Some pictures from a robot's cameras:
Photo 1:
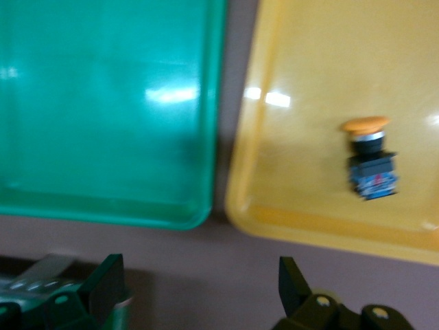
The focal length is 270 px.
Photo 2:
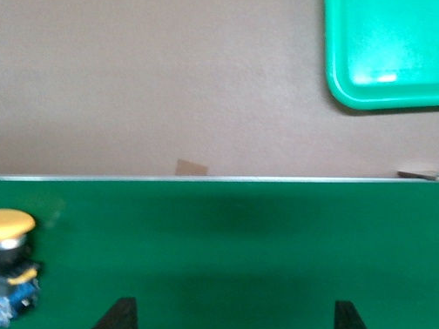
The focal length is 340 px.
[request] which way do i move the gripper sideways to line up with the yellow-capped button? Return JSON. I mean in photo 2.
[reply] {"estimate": "left"}
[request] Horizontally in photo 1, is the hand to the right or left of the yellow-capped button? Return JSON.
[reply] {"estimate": "left"}
